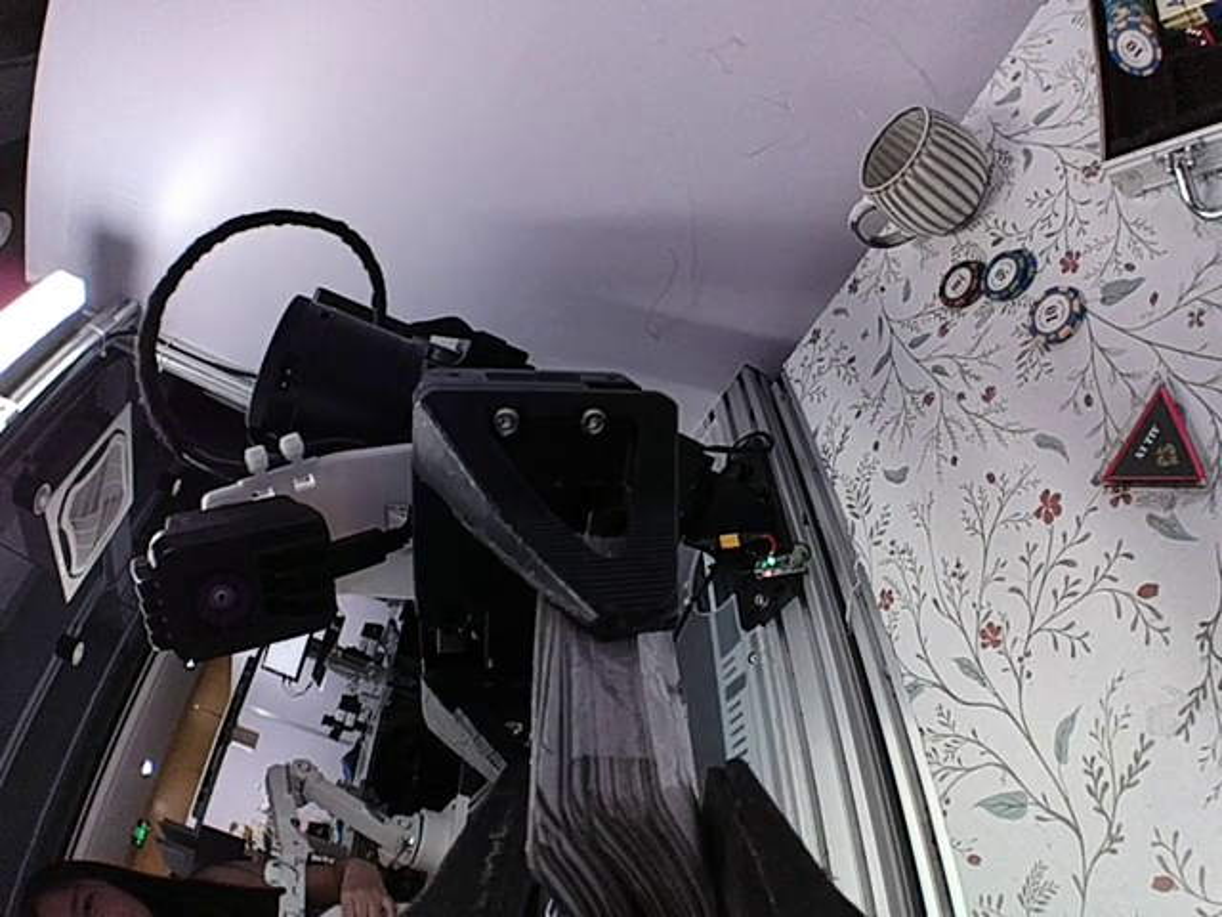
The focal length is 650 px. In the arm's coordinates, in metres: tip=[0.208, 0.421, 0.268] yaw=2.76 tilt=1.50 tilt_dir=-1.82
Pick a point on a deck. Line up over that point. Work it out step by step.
Deck: at (611, 767)
Where the gripper would land: (1177, 832)
Offset right in the picture ≈ 0.014 m, ignoring height (the point only appears left of the landing spot because of the viewpoint)
Offset up in the picture ≈ -0.006 m, ignoring height (the point only appears above the landing spot because of the viewpoint)
Picture right, in the arm's axes = (cos(yaw), sin(yaw)) = (cos(2.76), sin(2.76)) = (-0.928, 0.372)
Picture up, in the arm's axes = (-sin(yaw), cos(yaw)) = (-0.372, -0.928)
Move = offset right * picture right + offset up * picture up = 0.014 * (-0.928, 0.372) + (-0.006) * (-0.372, -0.928) = (-0.011, 0.011) m
Goal = tip + move = (0.208, 0.421) + (-0.011, 0.011) = (0.197, 0.432) m
Length of the move = sqrt((-0.011)^2 + 0.011^2) = 0.016 m
Lined up before moving (within 0.02 m)? 0.016 < 0.02, so yes
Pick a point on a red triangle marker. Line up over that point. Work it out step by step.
Red triangle marker: at (1150, 446)
Where the gripper would land: (1177, 832)
Offset right in the picture ≈ 0.092 m, ignoring height (the point only appears left of the landing spot because of the viewpoint)
Offset up in the picture ≈ 0.155 m
Picture right, in the arm's axes = (cos(yaw), sin(yaw)) = (cos(2.76), sin(2.76)) = (-0.928, 0.372)
Picture up, in the arm's axes = (-sin(yaw), cos(yaw)) = (-0.372, -0.928)
Move = offset right * picture right + offset up * picture up = 0.092 * (-0.928, 0.372) + 0.155 * (-0.372, -0.928) = (-0.143, -0.110) m
Goal = tip + move = (0.208, 0.421) + (-0.143, -0.110) = (0.065, 0.311) m
Length of the move = sqrt((-0.143)^2 + (-0.110)^2) = 0.180 m
Lined up before moving (within 0.02 m)? 0.180 >= 0.02, so no
